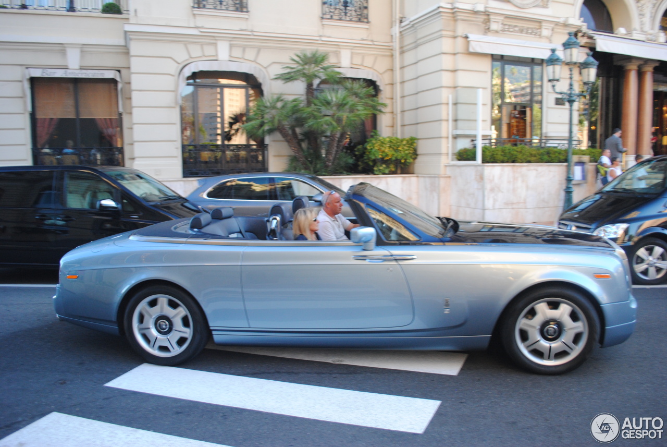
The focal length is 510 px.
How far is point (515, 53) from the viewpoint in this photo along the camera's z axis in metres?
14.4

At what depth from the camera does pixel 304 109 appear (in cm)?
1342

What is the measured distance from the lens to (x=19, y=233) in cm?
692

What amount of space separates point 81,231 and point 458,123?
10377mm

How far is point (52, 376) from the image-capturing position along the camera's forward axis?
393 centimetres

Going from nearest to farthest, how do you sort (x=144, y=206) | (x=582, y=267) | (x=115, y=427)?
(x=115, y=427) < (x=582, y=267) < (x=144, y=206)

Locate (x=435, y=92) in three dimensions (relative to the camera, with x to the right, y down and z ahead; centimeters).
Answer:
(291, -373, 1436)

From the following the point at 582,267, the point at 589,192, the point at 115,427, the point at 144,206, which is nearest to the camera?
the point at 115,427

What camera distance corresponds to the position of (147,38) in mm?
13742

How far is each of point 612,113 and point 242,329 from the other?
1934 centimetres

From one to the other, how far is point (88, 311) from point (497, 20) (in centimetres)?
1363

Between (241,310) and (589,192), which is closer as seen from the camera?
(241,310)

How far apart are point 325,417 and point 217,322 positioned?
123cm

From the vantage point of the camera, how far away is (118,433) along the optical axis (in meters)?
3.05

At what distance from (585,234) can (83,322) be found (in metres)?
4.40

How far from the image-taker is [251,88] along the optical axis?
51.3 feet

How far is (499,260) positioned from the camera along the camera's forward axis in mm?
3732

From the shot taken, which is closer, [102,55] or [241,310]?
[241,310]

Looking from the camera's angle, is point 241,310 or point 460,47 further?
point 460,47

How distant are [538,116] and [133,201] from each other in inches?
497

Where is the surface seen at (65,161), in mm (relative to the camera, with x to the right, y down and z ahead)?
(-7628, -1764, 14383)

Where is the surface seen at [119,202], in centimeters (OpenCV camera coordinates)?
(-304, -30, 716)

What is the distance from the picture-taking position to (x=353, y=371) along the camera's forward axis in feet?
13.0
